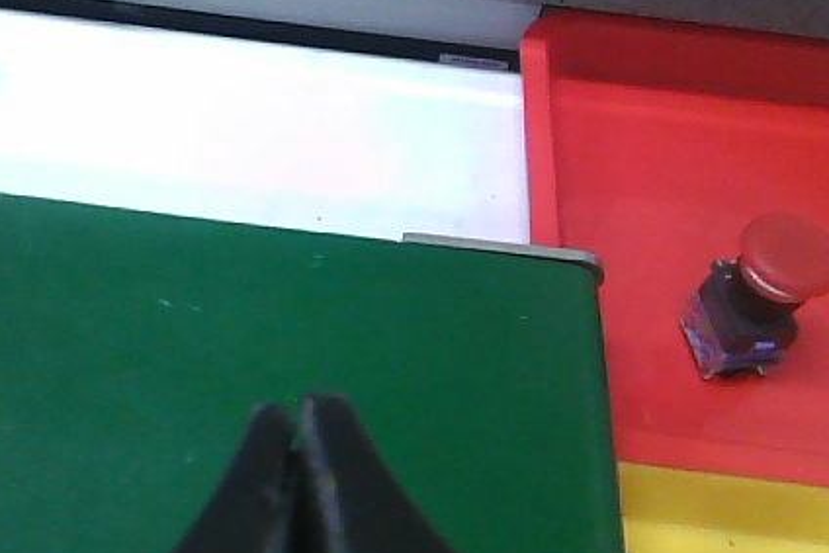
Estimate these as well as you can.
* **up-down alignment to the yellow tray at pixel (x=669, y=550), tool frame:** Down by 184mm.
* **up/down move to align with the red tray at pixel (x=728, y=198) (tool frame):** Down by 92mm.
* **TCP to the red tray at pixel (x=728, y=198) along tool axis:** 362mm.
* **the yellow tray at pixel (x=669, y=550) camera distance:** 378mm.
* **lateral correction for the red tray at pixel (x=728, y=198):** Right.
